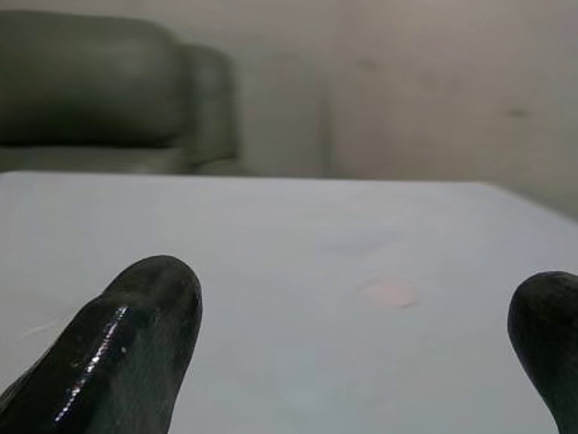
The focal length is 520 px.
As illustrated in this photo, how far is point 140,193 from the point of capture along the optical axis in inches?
32.86

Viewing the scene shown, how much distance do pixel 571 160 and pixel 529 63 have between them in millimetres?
199

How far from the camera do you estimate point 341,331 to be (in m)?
0.387

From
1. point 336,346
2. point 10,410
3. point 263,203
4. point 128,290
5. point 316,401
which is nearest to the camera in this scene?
point 10,410

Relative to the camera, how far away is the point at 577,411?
0.251 feet

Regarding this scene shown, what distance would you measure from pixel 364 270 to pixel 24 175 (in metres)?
0.649

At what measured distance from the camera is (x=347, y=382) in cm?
32.5

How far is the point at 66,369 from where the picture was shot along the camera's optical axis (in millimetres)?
64

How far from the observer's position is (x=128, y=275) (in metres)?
0.089

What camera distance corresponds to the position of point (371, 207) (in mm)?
799

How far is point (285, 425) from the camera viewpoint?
11.17 inches

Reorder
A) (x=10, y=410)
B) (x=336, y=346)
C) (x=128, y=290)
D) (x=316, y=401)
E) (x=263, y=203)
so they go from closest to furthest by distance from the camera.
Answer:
(x=10, y=410), (x=128, y=290), (x=316, y=401), (x=336, y=346), (x=263, y=203)

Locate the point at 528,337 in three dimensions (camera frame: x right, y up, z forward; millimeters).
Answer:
(45, -23, 92)

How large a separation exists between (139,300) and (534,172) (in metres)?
0.965

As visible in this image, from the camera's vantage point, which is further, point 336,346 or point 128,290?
point 336,346

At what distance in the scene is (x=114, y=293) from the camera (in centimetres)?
8.1

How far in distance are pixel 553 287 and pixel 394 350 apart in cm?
29.4

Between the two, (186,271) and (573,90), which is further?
(573,90)

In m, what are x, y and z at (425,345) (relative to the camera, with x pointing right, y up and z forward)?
(0.104, -0.097, 0.377)

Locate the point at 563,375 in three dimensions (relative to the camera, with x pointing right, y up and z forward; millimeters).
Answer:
(46, -26, 81)

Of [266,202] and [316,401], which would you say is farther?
[266,202]

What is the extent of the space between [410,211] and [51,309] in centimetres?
55.3

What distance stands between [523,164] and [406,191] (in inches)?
10.51
